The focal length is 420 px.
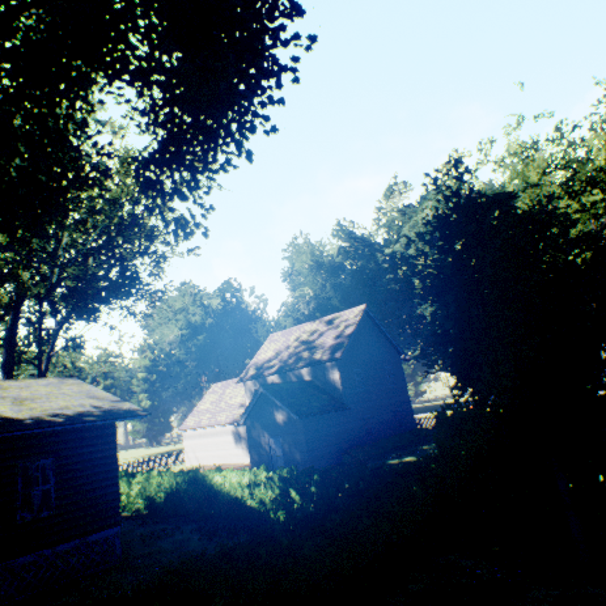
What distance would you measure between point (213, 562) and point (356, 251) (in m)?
71.9

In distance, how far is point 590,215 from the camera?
114 feet

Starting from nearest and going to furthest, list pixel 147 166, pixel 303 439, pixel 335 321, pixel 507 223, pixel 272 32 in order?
pixel 507 223 < pixel 272 32 < pixel 147 166 < pixel 303 439 < pixel 335 321

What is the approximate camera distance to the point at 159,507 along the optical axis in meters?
19.9

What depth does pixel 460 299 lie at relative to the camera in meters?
10.6

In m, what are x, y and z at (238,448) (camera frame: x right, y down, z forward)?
(-5.73, 12.84, 37.23)

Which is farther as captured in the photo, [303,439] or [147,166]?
[303,439]

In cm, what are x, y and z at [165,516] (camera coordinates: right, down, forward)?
(-634, 980, 1916)

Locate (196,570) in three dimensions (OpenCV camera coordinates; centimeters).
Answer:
(-166, 415, 655)

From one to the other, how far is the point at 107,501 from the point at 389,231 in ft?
229

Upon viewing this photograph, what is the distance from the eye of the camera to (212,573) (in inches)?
261

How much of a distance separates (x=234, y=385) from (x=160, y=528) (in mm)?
26928

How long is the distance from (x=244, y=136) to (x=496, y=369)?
7825 mm

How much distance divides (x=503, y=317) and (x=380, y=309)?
6989cm

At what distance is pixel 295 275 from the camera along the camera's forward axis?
78837 mm

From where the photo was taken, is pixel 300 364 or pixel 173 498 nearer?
pixel 173 498

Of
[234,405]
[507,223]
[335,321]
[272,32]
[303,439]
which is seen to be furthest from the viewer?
[234,405]

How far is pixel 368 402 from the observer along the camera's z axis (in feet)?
109

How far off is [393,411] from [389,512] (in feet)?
86.1

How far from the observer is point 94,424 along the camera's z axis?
45.4 feet

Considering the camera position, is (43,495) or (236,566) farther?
(43,495)

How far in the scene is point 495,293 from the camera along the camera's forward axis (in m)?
10.2

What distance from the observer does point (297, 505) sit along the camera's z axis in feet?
49.3
